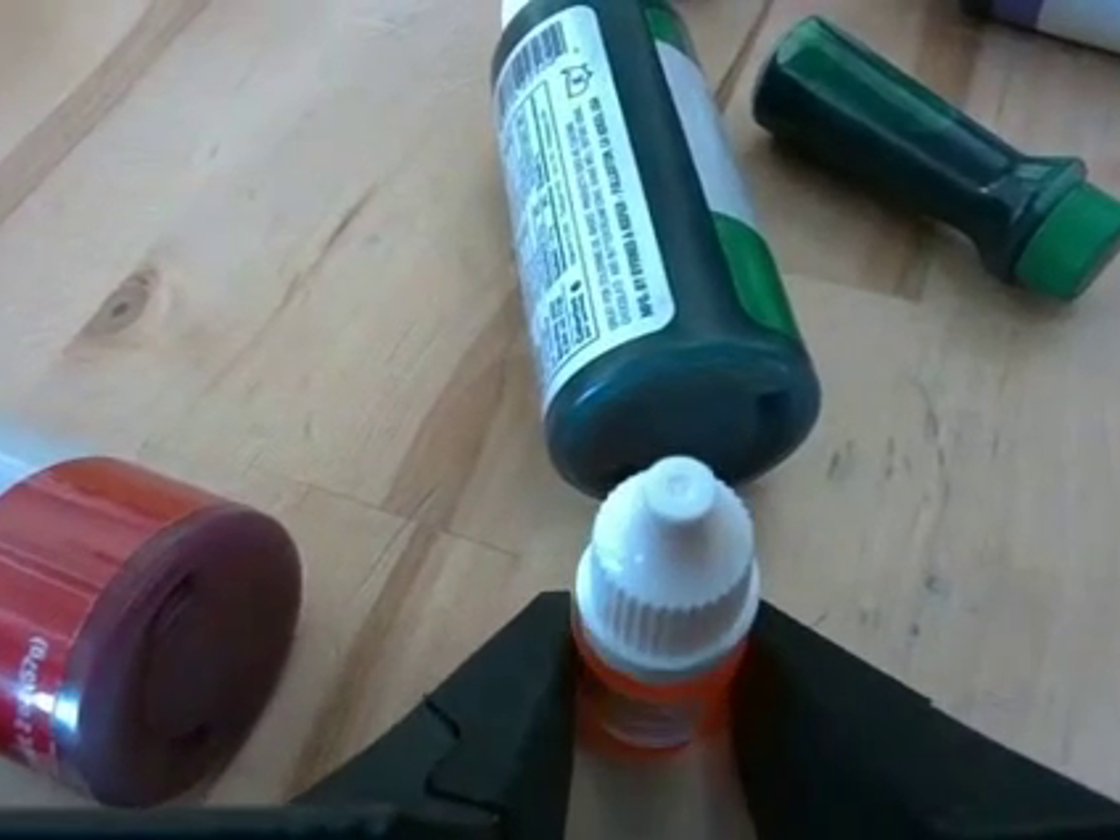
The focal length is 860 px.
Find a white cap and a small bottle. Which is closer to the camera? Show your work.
White cap: at (666, 569), depth: about 7.3 cm
Small bottle: at (843, 106), depth: about 14.1 cm
Depths: 7.3 < 14.1
Closer: white cap
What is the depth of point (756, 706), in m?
0.09
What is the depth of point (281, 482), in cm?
12.6
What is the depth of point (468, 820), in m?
0.05
